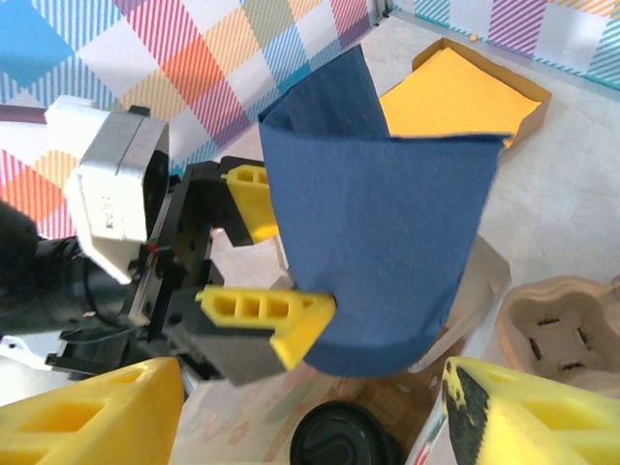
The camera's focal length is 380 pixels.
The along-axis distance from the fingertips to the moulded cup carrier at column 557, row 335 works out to 9.0 inches.
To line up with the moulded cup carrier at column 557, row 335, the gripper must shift right.
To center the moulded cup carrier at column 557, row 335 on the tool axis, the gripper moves 9.9 inches right and 7.3 inches down.
